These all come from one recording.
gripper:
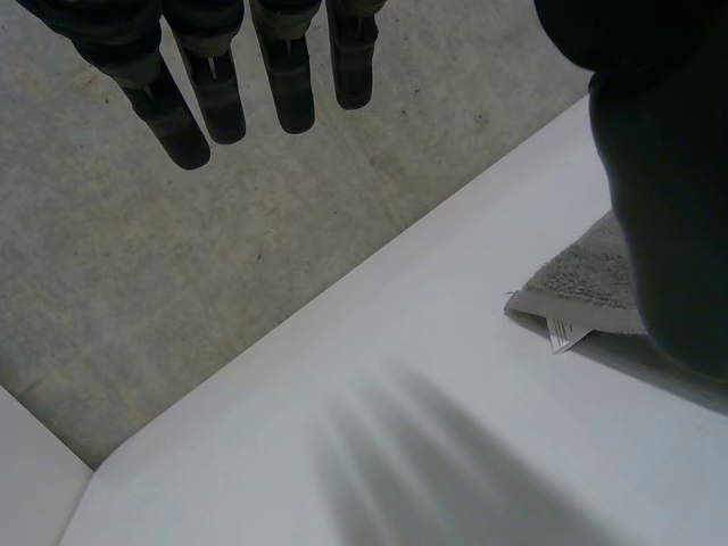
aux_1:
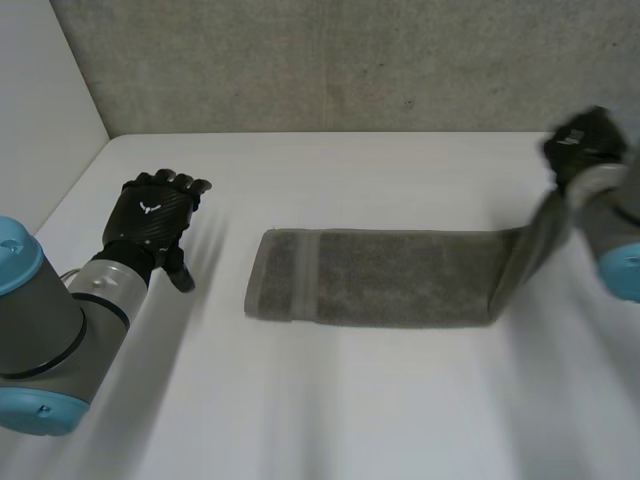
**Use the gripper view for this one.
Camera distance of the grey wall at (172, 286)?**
From the lens, the grey wall at (172, 286) is about 62.2 cm away.

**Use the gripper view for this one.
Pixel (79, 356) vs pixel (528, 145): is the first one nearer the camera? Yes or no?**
Yes.

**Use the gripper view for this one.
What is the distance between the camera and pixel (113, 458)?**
Along the camera's viewing axis, pixel (113, 458) is 59.2 cm out.

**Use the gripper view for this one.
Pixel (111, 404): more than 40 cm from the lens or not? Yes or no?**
Yes.

